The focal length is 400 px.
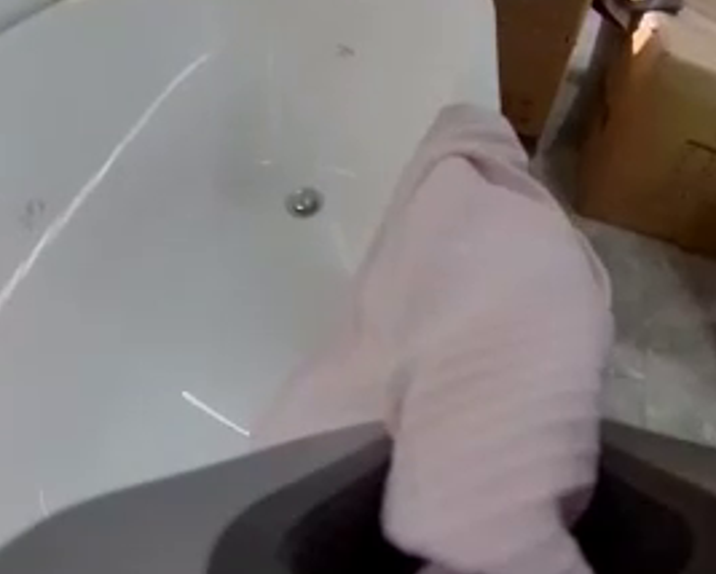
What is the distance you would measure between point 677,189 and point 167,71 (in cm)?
99.1

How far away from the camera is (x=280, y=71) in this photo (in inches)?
26.55

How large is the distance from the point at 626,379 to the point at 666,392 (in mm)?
90

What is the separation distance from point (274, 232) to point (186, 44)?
0.358 metres

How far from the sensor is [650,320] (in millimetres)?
697

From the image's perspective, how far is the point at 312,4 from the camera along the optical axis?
607 mm

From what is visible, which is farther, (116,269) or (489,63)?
(116,269)

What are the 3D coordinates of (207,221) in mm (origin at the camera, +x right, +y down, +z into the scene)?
(-262, -108, 703)

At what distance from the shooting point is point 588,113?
0.875m

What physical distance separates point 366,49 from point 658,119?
1.811ft

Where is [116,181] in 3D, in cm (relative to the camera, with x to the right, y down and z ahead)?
(-37.9, -14.9, 59.7)

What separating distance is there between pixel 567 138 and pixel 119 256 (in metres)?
1.109

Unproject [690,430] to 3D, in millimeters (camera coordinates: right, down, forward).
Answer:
(594, 299, 578)

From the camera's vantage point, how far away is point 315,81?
26.90 inches

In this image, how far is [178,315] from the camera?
0.641 meters

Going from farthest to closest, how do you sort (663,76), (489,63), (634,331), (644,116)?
(634,331) → (644,116) → (663,76) → (489,63)

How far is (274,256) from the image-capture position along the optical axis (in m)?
0.720

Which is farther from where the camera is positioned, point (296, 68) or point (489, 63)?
point (296, 68)

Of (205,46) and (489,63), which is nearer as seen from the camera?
(489,63)

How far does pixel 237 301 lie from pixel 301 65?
42.3 centimetres

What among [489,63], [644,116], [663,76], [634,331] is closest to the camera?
[489,63]

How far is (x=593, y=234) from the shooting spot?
814mm

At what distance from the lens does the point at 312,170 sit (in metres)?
0.776
